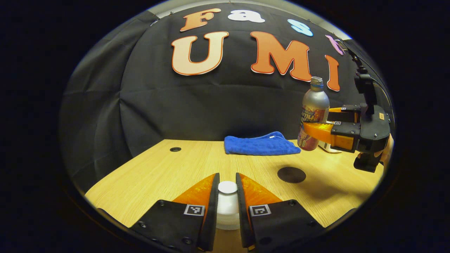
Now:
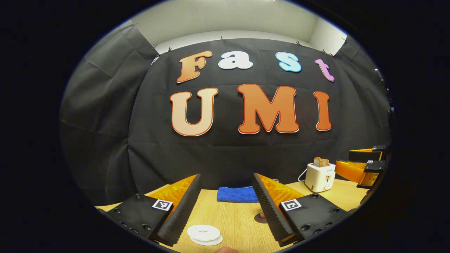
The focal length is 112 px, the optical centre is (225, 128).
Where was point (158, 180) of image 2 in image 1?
[153, 135]
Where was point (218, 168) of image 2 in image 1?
[226, 112]
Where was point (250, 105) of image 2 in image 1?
[264, 48]
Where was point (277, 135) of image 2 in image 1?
[291, 81]
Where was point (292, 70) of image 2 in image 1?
[304, 33]
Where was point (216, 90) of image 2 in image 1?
[226, 33]
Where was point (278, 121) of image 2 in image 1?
[292, 67]
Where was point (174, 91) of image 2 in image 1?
[176, 38]
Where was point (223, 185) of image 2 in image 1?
[230, 134]
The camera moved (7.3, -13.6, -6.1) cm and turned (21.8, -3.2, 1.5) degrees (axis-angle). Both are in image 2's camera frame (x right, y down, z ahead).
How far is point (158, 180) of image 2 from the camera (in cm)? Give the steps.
Same point in image 1: (153, 135)
Lens distortion: too large to triangulate
Estimated depth ≈ 60.2 cm
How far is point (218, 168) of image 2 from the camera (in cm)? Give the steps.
Same point in image 1: (226, 112)
Lens distortion: too large to triangulate
Estimated depth ≈ 60.8 cm
